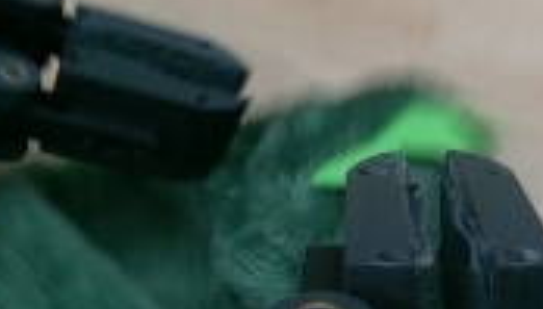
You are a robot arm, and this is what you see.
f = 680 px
Operator: What's the depth to the spot at 195,220 (centimeters)? Number only.
Robot: 15.6
Operator: What's the depth to the spot at 513,35 (centimeters)? Number only.
Robot: 16.2
Operator: What's the depth to the spot at 304,148 (centimeters)? Number only.
Robot: 15.6
Operator: What's the depth to the spot at 307,195 (centimeters)? Number only.
Robot: 14.7
Operator: What's the depth to the spot at 260,188 (centimeters)? Number only.
Robot: 15.4
Operator: What's the depth to the spot at 123,160 (centimeters)? Number only.
Robot: 13.0
Operator: how far between the spot at 260,188 and the spot at 82,63
In centimeters, please. Number only.
Robot: 5.3
